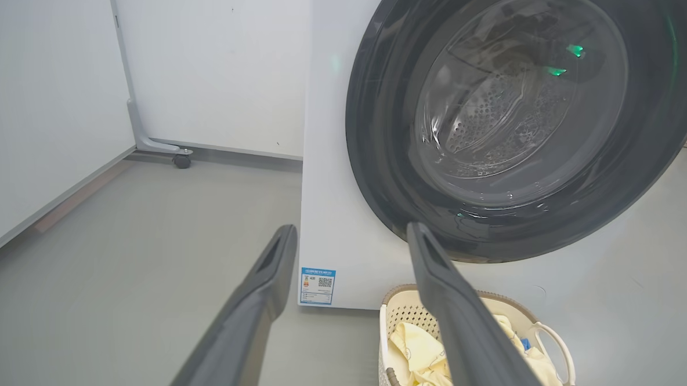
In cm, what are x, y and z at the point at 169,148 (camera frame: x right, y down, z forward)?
(-61.9, -15.8, 101.4)

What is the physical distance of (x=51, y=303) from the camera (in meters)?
0.535

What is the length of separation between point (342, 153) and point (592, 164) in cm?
35.4

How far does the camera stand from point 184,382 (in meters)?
0.058

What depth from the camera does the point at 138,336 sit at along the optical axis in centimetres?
51.3

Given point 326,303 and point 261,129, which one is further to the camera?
point 261,129

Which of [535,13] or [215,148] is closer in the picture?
[535,13]

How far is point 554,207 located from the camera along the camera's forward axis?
16.54 inches

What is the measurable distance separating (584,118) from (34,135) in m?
1.061

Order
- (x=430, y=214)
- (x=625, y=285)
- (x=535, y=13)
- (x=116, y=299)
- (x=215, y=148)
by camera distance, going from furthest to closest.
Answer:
(x=215, y=148) > (x=625, y=285) > (x=116, y=299) > (x=430, y=214) > (x=535, y=13)

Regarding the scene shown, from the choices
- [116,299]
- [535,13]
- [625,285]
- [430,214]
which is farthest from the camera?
[625,285]

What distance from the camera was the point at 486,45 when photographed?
0.345 meters

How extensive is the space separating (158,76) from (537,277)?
3.768ft

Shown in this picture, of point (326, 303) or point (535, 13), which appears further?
point (326, 303)

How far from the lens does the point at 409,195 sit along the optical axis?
0.401m

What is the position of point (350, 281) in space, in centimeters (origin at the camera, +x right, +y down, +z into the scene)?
(1.4, 16.4, 53.6)

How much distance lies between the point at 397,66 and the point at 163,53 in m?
0.858

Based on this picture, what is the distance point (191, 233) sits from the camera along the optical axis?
2.427 feet

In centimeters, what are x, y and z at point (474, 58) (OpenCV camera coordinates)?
(17.0, -17.3, 35.9)

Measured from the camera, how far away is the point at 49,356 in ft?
1.509

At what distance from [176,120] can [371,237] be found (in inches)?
33.94

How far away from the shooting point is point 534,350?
0.448m

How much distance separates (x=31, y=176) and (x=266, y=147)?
61.1 centimetres
